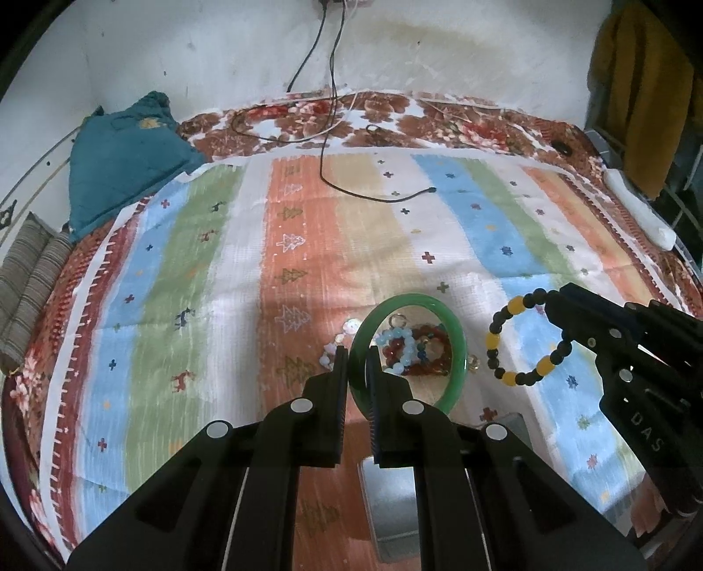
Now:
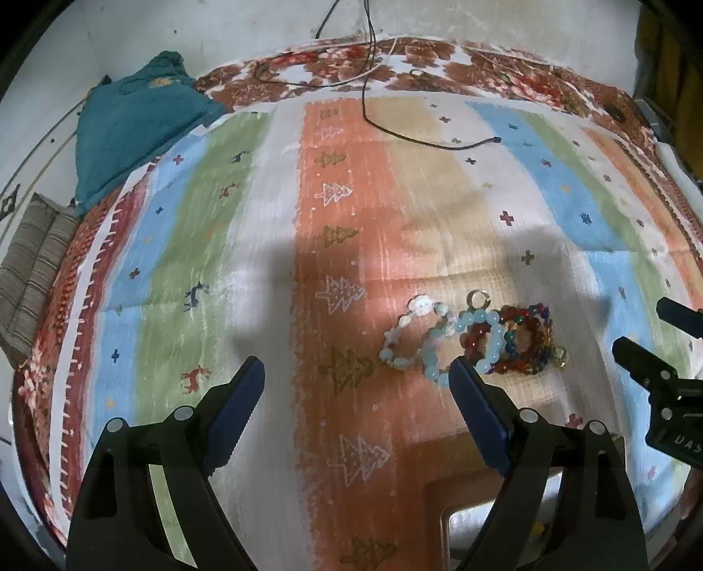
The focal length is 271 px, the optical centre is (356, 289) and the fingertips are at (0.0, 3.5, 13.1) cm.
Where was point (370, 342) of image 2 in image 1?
[313, 352]
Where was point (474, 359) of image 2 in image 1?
[391, 364]
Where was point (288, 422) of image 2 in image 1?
[253, 407]
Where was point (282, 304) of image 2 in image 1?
[250, 326]
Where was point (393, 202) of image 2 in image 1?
[336, 249]
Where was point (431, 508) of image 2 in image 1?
[364, 480]
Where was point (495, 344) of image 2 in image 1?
[407, 352]
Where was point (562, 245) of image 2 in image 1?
[475, 275]
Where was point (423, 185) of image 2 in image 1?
[362, 234]
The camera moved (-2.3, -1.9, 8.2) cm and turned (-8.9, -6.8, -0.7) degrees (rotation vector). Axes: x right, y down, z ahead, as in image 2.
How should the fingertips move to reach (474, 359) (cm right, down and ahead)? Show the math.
In image 1: (391, 364)
Lens distortion: too large to triangulate
Depth by eye ≈ 19.7 cm
Right of the camera ≈ 9.5 cm
Down from the camera ≈ 5.6 cm
Offset = (right, down, depth) - fingertips = (9.5, 5.6, 19.7) - (0.0, 3.5, 13.1) = (9.5, 2.1, 6.6) cm
Would the fingertips close on that exact spot? no
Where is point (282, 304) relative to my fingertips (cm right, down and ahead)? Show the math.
In image 1: (250, 326)
Lens distortion: too large to triangulate
Depth by eye ≈ 22.6 cm
Right of the camera = (x - centre x) × depth / focal length = (282 - 356) × 22.6 / 271 = -6.2 cm
Down from the camera = (y - centre y) × depth / focal length = (304 - 289) × 22.6 / 271 = 1.3 cm
Offset = (right, down, depth) - fingertips = (-6.2, 1.3, 22.6) - (0.0, 3.5, 13.1) = (-6.2, -2.2, 9.5) cm
Would the fingertips close on that exact spot? no
